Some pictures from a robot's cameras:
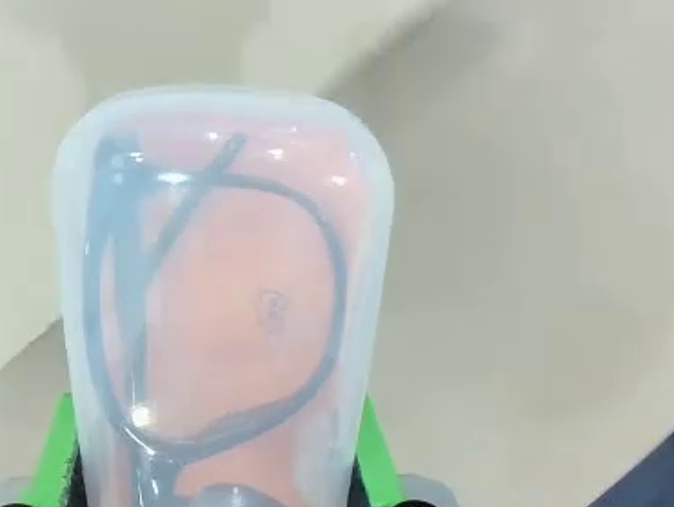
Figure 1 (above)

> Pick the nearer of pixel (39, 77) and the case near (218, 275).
case near (218, 275)
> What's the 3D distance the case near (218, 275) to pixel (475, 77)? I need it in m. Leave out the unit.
0.245
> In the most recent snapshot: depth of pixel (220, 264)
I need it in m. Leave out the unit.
0.120
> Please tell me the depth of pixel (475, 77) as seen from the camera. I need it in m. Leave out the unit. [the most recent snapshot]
0.327
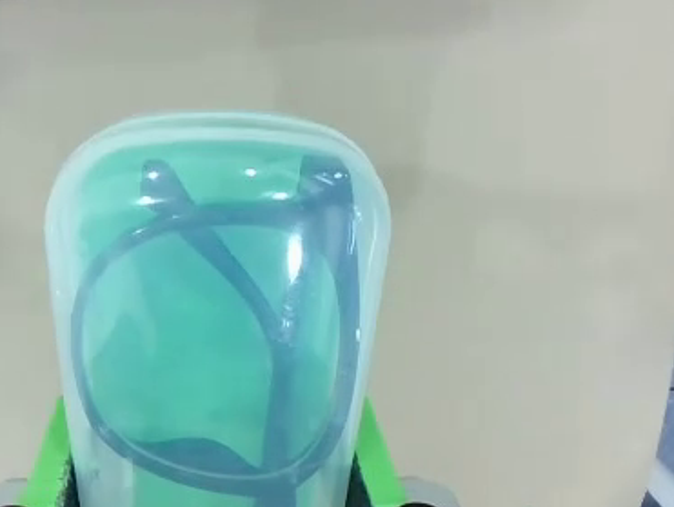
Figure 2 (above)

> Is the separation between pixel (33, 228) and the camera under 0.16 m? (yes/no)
No
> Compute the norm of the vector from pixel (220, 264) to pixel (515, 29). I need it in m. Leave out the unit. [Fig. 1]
0.263
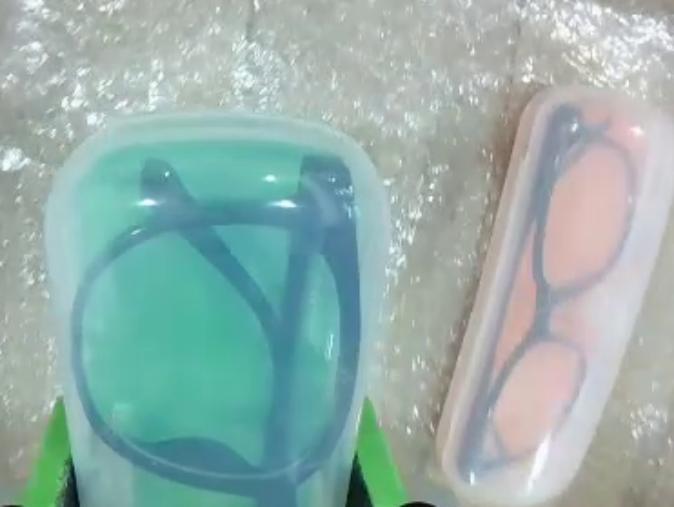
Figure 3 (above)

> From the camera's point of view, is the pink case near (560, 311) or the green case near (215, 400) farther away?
pink case
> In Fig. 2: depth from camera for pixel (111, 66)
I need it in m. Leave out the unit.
0.247
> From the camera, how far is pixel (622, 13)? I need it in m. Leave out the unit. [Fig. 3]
0.211
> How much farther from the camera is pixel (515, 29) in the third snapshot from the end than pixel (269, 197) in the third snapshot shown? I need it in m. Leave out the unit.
0.214
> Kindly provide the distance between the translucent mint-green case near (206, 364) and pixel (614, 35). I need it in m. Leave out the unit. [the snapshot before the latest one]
0.264
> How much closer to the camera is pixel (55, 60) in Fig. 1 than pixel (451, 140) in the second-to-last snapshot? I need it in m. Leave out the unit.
0.078
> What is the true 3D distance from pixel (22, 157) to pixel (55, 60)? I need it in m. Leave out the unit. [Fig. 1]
0.041
